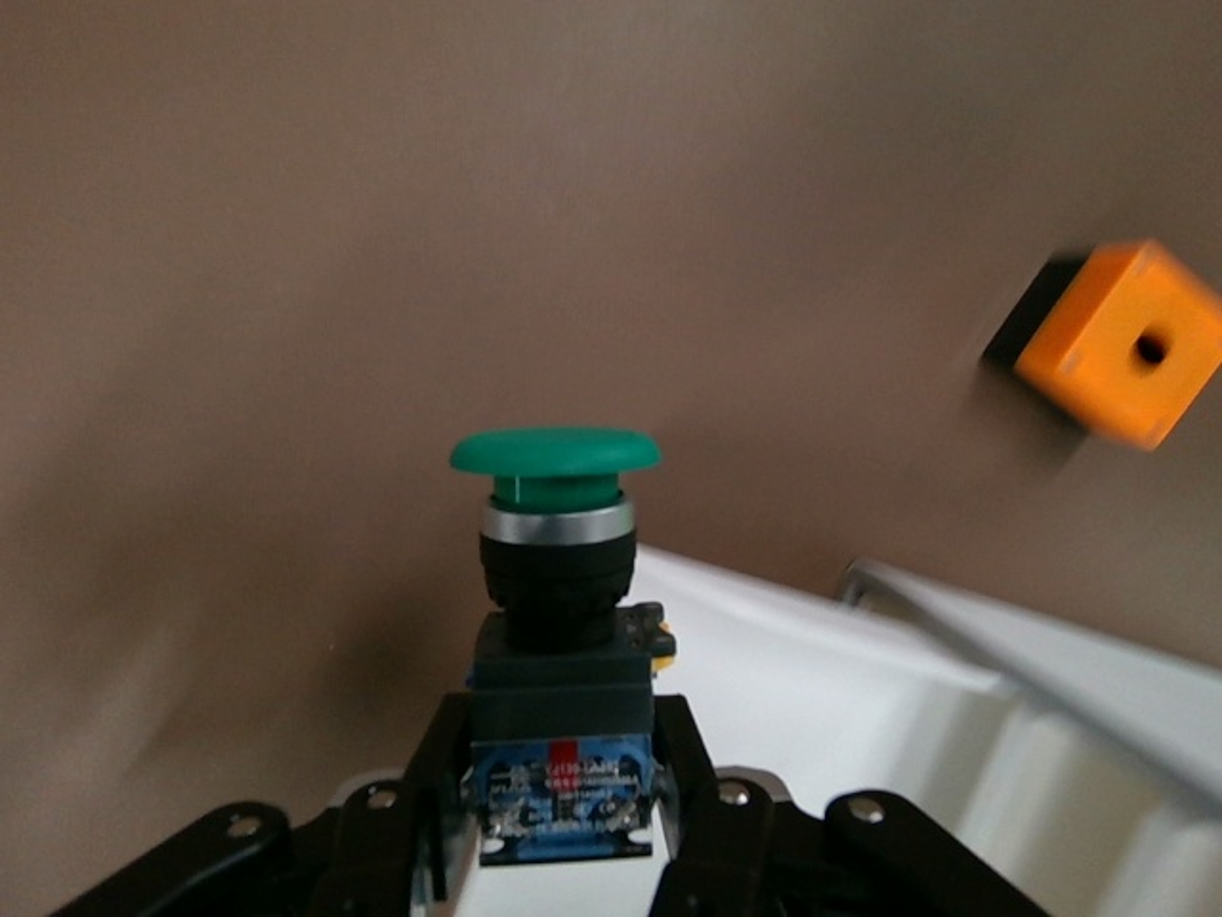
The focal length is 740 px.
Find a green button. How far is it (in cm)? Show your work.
Location: (548, 469)
Edge pixels: (463, 470), (631, 470)
Apparent size = 631 - 463 = 168 px
Physical size ≈ 3.0 cm
Distance from the camera = focal length × physical size / apparent size = 740 × 3.0 / 168 = 13.2 cm
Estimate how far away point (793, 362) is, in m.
0.407
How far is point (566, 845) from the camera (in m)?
0.132
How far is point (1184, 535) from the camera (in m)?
0.468
